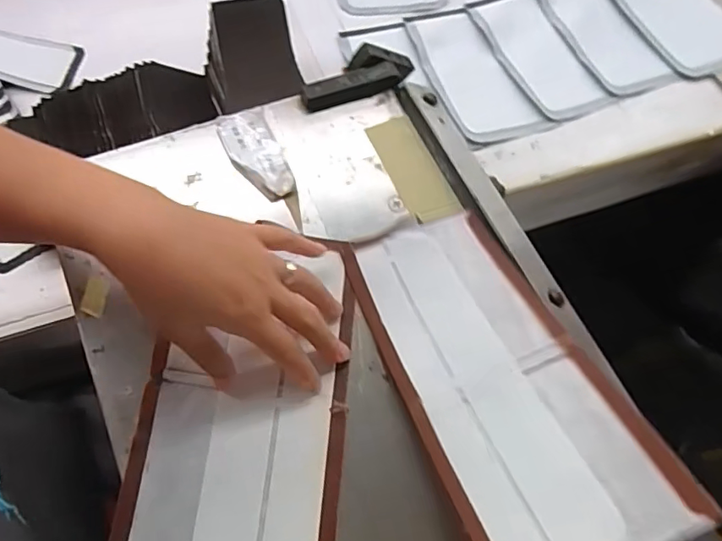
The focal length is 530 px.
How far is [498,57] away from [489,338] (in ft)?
1.338

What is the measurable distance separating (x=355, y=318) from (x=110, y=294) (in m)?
0.166

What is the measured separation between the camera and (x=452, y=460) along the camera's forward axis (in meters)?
0.320

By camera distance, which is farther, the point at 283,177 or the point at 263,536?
the point at 283,177

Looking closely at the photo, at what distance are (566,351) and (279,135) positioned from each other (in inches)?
9.80

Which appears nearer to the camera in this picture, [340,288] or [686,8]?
[340,288]

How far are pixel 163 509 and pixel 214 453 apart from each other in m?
0.041

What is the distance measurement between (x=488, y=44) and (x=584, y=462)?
0.498m

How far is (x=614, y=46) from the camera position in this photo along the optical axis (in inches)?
25.79

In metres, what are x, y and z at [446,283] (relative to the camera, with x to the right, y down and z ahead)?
(0.055, 0.008, 0.372)

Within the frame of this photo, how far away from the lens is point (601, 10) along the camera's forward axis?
0.679m

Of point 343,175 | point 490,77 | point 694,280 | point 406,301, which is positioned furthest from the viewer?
point 694,280

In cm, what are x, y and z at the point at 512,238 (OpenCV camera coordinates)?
(10.8, -2.4, 40.9)

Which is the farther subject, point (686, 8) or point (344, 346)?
point (686, 8)

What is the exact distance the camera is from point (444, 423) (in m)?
0.329

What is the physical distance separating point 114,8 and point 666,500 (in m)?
0.765

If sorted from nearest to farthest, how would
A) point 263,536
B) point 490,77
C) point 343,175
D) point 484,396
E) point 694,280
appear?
point 263,536 → point 484,396 → point 343,175 → point 490,77 → point 694,280

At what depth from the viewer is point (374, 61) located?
435 millimetres

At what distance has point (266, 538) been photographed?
0.301m

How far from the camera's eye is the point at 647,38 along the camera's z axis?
0.666 m

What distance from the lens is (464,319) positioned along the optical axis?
361mm

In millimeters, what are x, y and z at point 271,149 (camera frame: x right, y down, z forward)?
(-70, -94, 402)

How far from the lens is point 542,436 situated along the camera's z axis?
0.313 m
